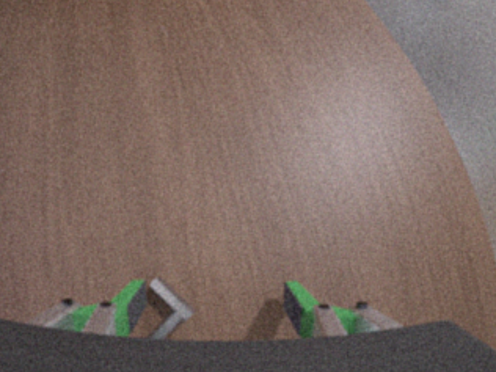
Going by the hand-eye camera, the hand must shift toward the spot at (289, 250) up.
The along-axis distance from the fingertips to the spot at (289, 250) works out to 15 mm.
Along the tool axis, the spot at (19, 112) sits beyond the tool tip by 44 mm.
